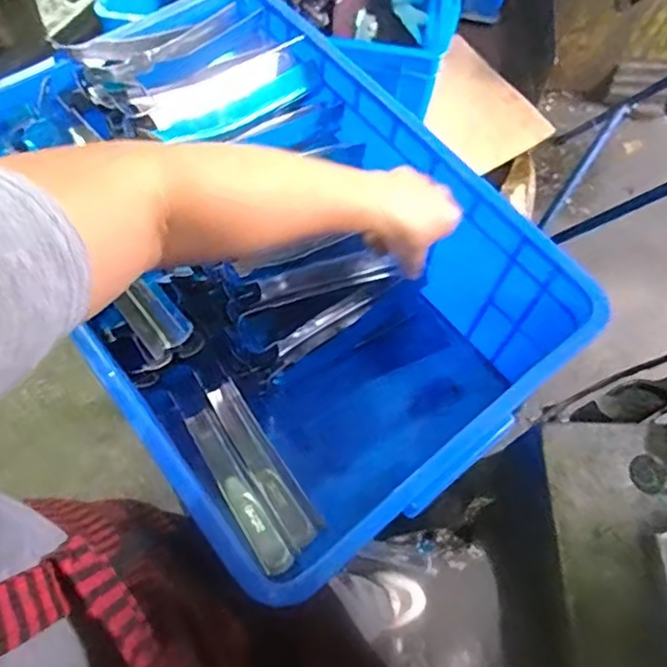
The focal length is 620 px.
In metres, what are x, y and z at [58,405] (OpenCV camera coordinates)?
(-0.552, 0.143, 1.238)

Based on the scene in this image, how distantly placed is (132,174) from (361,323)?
0.361 meters

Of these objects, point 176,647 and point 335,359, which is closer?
point 176,647

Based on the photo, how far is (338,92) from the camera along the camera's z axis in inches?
24.36

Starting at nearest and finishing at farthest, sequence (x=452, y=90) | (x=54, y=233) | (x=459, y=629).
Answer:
(x=54, y=233)
(x=452, y=90)
(x=459, y=629)

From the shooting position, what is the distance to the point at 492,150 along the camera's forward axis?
92.3cm

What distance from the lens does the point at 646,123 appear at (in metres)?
1.606

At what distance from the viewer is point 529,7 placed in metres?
1.179

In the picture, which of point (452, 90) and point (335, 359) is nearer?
point (335, 359)

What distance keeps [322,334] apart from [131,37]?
0.354 metres

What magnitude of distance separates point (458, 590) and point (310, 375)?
0.736m

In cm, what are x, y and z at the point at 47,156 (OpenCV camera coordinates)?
(-13.4, -8.3, 28.4)

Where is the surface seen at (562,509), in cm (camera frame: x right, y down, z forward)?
(17.0, 13.1, 47.4)

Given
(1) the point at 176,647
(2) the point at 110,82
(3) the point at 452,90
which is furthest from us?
(3) the point at 452,90

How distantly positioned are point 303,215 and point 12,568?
0.832 feet

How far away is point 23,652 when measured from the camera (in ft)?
0.674

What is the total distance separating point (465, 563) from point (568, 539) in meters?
0.794

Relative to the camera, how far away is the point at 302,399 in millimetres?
649

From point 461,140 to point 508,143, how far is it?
0.076 m

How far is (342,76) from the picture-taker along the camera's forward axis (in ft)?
2.000

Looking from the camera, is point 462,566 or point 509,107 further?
point 462,566

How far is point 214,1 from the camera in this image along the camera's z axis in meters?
0.634

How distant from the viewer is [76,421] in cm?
124.6
